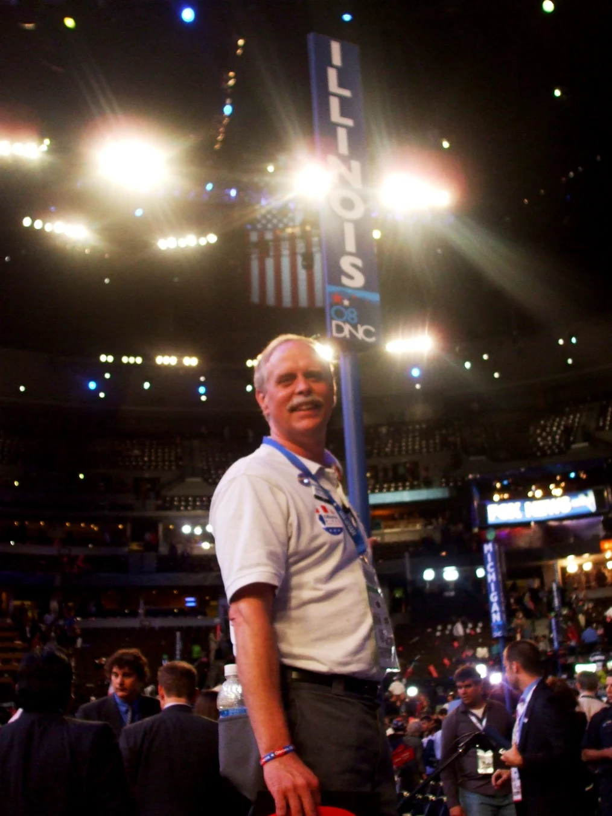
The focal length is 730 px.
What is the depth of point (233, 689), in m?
1.799
